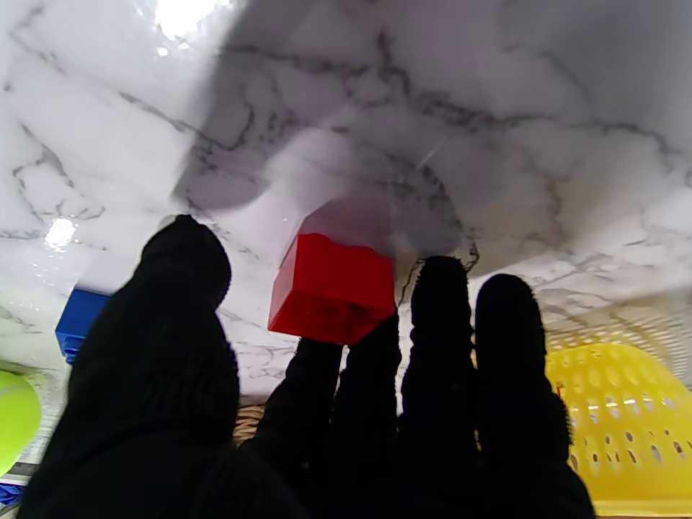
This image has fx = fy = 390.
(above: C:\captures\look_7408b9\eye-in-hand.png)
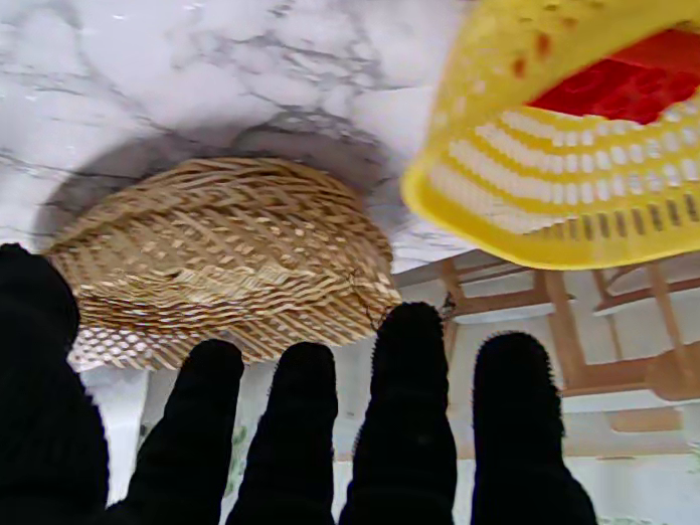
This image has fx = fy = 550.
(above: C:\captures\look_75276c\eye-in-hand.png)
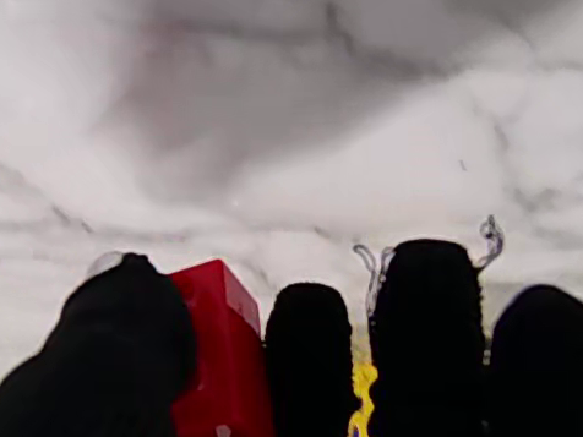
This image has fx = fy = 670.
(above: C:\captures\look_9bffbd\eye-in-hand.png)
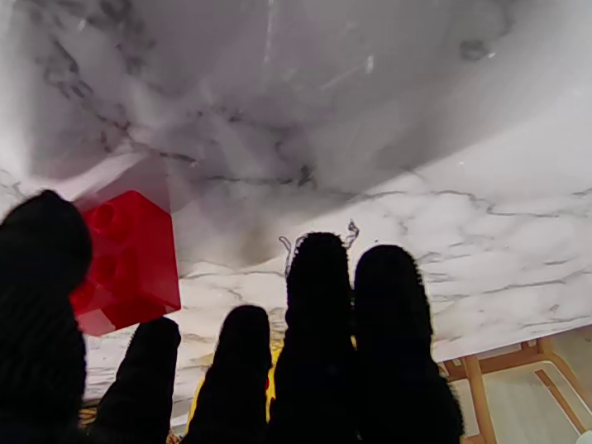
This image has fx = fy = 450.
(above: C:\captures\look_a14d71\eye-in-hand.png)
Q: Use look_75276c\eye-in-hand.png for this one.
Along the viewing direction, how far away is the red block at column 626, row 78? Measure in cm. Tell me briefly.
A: Close to 22.2 cm.
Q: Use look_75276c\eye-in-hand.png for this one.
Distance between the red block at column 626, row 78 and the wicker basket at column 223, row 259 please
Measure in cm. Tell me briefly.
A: Somewhere around 17.6 cm.
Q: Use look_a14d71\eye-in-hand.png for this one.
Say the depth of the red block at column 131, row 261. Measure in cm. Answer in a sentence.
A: It's roughly 10.6 cm from the lens.
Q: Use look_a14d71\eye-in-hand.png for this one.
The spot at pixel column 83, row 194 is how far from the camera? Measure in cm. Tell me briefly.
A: Roughly 11.7 cm from the viewpoint.
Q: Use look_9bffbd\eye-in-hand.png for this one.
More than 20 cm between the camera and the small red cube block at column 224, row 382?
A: no
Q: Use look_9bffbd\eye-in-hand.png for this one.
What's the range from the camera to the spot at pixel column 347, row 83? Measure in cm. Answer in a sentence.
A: It's roughly 14.3 cm from the lens.
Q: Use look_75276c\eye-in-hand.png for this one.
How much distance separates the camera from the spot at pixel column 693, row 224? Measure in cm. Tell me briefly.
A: 26.4 cm from the camera.
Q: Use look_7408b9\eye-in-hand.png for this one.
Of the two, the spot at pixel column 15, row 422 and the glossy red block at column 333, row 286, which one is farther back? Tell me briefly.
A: Farther: the spot at pixel column 15, row 422
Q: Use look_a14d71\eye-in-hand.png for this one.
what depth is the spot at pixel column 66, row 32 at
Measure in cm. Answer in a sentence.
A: That's 7.7 cm.
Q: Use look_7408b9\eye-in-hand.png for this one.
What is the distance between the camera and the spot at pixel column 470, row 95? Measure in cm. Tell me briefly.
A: Around 8.4 cm.
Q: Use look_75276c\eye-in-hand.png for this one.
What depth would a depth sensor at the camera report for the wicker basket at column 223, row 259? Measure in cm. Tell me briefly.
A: 25.3 cm.
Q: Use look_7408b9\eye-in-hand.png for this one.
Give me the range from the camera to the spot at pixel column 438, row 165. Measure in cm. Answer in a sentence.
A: It's about 10.0 cm away.
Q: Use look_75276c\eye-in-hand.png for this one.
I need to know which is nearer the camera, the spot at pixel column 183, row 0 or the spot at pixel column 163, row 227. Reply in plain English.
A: The spot at pixel column 183, row 0, by the look of it.
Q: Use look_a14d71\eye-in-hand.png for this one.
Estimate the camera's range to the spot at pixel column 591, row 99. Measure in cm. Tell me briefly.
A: Roughly 13.8 cm.
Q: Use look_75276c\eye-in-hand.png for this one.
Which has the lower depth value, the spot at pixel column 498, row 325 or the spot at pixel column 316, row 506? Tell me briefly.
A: The spot at pixel column 316, row 506, I think.
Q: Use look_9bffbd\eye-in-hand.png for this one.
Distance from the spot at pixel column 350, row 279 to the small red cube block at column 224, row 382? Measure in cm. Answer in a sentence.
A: The distance is about 11.5 cm.
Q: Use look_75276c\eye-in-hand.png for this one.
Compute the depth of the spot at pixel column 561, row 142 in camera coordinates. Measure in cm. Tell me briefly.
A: 27.5 cm, roughly.
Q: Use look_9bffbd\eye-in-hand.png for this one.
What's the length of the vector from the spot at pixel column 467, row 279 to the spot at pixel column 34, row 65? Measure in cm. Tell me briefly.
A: About 8.7 cm.
